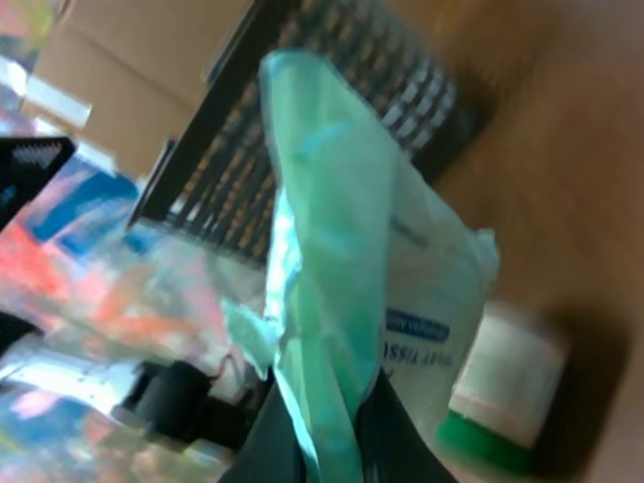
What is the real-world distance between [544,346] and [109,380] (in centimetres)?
47.2

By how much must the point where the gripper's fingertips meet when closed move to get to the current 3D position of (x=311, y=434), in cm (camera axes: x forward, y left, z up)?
(-2.5, 0.1, 0.4)

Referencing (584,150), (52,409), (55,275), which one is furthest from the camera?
(52,409)

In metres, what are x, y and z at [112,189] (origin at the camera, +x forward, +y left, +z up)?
(0.974, 0.472, 0.116)

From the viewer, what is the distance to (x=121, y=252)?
104.8cm

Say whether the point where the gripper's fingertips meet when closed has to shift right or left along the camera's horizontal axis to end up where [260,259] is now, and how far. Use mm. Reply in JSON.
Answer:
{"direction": "left", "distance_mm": 85}

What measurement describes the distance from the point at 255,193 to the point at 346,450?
1.555ft

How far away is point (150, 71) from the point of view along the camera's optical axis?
0.874 metres

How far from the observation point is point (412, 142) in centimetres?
48.3

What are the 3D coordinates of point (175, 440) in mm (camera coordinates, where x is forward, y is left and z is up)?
(482, 163, -222)

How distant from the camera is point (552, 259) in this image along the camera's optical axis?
0.313 m

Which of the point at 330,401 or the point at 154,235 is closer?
the point at 330,401

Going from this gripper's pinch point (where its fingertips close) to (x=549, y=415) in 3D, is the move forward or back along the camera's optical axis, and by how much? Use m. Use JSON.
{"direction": "forward", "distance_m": 0.160}

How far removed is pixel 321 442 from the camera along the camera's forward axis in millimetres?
70

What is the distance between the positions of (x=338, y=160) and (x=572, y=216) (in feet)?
0.963

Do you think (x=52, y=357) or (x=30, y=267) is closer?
(x=52, y=357)

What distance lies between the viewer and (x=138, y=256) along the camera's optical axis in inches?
41.68

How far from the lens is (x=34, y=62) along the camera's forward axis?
0.891 metres

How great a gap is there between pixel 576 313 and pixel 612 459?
88mm

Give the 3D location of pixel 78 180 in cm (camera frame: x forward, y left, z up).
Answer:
(95.6, 53.9, 13.5)

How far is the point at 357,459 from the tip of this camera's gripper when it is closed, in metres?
0.026

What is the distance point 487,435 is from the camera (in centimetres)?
22.7

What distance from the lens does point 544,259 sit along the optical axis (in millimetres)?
320

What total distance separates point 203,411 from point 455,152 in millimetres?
424

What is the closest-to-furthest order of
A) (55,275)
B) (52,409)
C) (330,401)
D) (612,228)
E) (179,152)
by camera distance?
1. (330,401)
2. (612,228)
3. (179,152)
4. (55,275)
5. (52,409)

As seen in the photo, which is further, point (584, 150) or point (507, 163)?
point (507, 163)

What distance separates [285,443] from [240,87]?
0.426 meters
